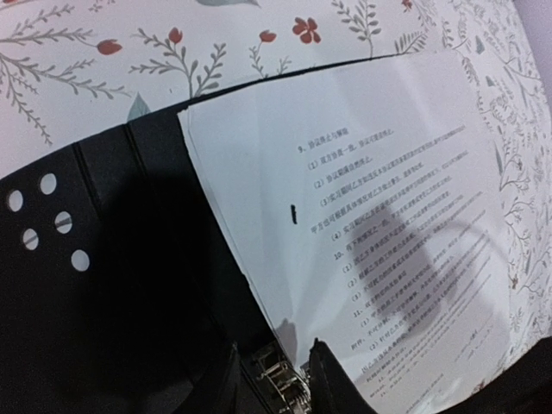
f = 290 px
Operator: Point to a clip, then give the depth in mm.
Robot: (280, 379), 69 mm
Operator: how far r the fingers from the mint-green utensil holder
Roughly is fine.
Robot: This image doesn't seem to have a mint-green utensil holder in it.
